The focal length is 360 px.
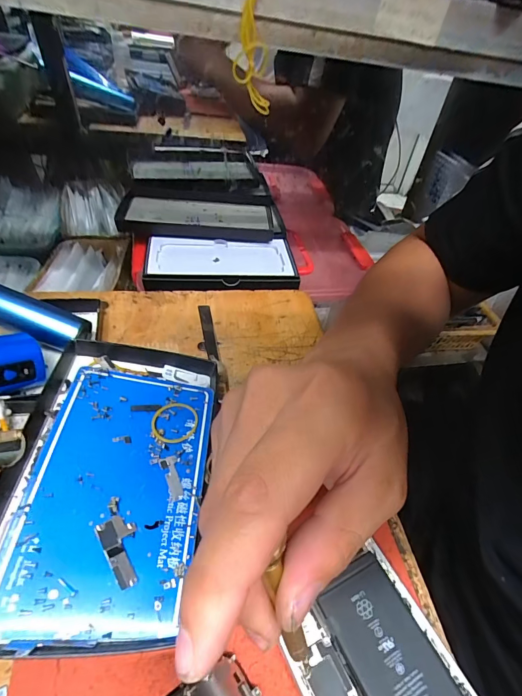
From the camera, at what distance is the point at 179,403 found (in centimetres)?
24.4

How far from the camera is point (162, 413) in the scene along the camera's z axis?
0.235m

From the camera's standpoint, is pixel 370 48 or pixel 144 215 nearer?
pixel 370 48

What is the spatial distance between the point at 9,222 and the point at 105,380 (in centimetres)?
50.7

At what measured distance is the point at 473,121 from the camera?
65.0cm

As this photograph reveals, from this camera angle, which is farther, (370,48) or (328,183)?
(328,183)

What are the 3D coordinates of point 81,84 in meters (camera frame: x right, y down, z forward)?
(-0.286, -0.416, 0.650)

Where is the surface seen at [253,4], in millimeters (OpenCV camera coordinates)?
(-3, -200, 237)

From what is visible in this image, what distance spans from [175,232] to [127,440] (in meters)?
0.310

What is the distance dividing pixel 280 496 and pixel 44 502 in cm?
15.2

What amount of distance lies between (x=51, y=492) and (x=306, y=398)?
157mm

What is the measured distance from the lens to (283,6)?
245mm

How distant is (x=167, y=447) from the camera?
0.220 m

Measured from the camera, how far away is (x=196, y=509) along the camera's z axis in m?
0.200

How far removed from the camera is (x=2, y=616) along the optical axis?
149 mm

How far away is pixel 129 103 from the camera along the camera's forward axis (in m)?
0.698

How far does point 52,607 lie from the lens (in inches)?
6.15

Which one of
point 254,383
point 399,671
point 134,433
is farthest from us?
point 134,433

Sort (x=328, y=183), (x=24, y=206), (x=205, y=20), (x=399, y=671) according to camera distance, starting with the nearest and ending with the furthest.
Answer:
(x=399, y=671) < (x=205, y=20) < (x=328, y=183) < (x=24, y=206)

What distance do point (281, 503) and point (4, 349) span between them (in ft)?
0.783

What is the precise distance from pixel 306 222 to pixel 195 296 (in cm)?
28.4

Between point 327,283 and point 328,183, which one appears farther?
point 328,183

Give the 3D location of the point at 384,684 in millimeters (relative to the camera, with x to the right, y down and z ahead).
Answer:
(61, 165, 151)
